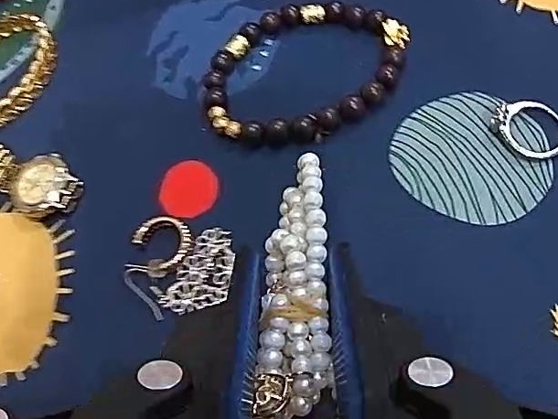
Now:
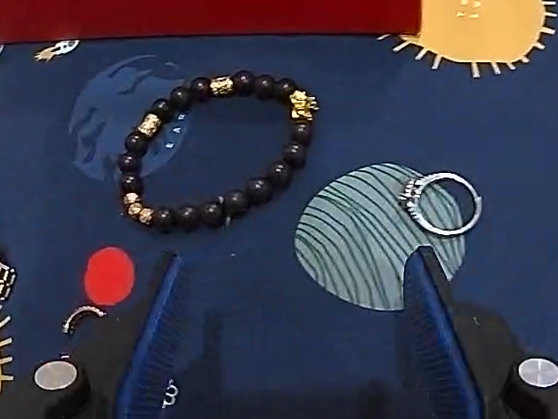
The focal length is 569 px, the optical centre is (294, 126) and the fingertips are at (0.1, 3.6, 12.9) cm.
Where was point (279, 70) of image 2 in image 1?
[369, 1]
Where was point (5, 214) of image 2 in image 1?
[72, 127]
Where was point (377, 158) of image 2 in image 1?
[466, 87]
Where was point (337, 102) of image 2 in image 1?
[424, 33]
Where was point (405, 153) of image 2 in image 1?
[493, 84]
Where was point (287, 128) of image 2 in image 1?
[380, 54]
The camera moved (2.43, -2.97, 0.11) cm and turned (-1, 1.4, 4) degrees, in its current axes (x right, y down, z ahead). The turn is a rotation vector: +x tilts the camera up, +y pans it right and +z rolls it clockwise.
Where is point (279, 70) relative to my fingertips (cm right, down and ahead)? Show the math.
Same point in image 1: (369, 1)
Lens distortion: small
Without the rotation = (369, 1) rotated by (1, -1.4, -4) degrees = (346, -14)
Parallax in y = -14 - 70 = -84 px
Pixels from centre = -14 - 126 = -140 px
Depth = (focal length * move down - pixels from centre * move ahead) / parallax = (569 * (-2.97) - (-140) * 0.11) / (-84) = (-1689.93 - (-15.4)) / (-84) = -1674.53 / (-84) = 19.9 cm
Right of the camera = (x - centre x) * depth / focal length = (279 - 294) * 19.9 / 569 = -0.5 cm
Down from the camera = (y - centre y) * depth / focal length = (70 - 126) * 19.9 / 569 = -2.0 cm
From the fingertips = (right, down, depth) - fingertips = (-0.5, -2.0, 19.9) - (0.1, 3.6, 12.9) = (-0.6, -5.6, 7.0) cm
Would the fingertips close on that exact spot? no
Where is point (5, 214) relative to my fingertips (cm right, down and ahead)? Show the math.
Same point in image 1: (72, 127)
Lens distortion: too large to triangulate
Depth ≈ 19.2 cm
Right of the camera ≈ -10.9 cm
Down from the camera ≈ 3.3 cm
From the fingertips = (right, down, depth) - fingertips = (-10.9, 3.3, 19.2) - (0.1, 3.6, 12.9) = (-11.0, -0.3, 6.3) cm
Would the fingertips close on that exact spot? no
